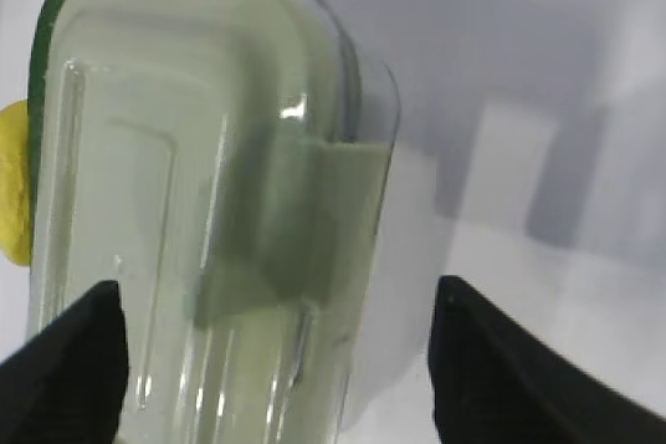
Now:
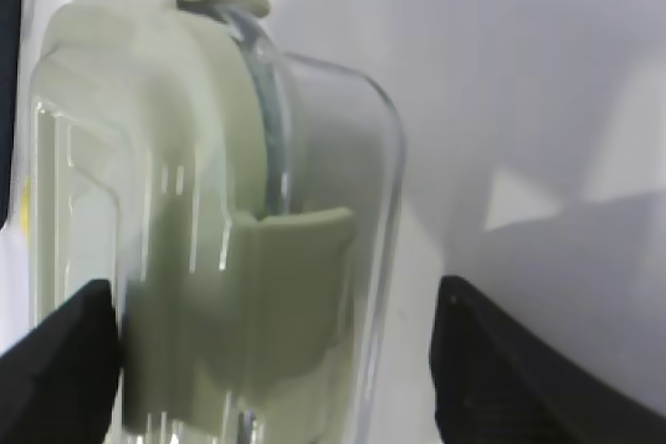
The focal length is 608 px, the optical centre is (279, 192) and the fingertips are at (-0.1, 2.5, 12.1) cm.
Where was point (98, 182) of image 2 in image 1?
[147, 129]
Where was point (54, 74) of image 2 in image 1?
[92, 34]
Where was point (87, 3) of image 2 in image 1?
out of view
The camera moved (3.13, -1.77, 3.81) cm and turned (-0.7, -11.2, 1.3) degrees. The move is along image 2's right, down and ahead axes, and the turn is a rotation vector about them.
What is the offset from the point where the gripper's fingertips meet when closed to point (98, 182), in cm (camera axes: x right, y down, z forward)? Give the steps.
Same point in image 1: (147, 129)
Lens distortion: small
Without the rotation = (147, 129) rotated by (0.7, 11.2, -1.3) degrees = (266, 125)
Disparity in x = 266 - 98 = 168 px
Pixels from centre = 266 - 279 = -13 px
Depth = (focal length * move right - pixels from centre * move ahead) / disparity = (608 * 3.13 - (-13) * 3.81) / 168 = (1903.04 - (-49.53)) / 168 = 1952.57 / 168 = 11.6 cm
Right of the camera = (x - centre x) * depth / focal length = (98 - 279) * 11.6 / 608 = -3.5 cm
Down from the camera = (y - centre y) * depth / focal length = (182 - 192) * 11.6 / 608 = -0.2 cm
From the fingertips = (right, down, depth) - fingertips = (-3.5, -0.2, 11.6) - (-0.1, 2.5, 12.1) = (-3.4, -2.7, -0.5) cm
Between the fingers? no
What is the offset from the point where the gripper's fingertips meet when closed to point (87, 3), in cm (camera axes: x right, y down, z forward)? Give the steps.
Same point in image 1: out of view, so can't triangulate
Depth: about 11.8 cm
Right of the camera = (x - centre x) * depth / focal length = (87 - 279) * 11.8 / 608 = -3.7 cm
Down from the camera = (y - centre y) * depth / focal length = (3 - 192) * 11.8 / 608 = -3.7 cm
From the fingertips = (right, down, depth) - fingertips = (-3.7, -3.7, 11.8) - (-0.1, 2.5, 12.1) = (-3.6, -6.2, -0.3) cm
Between the fingers? no
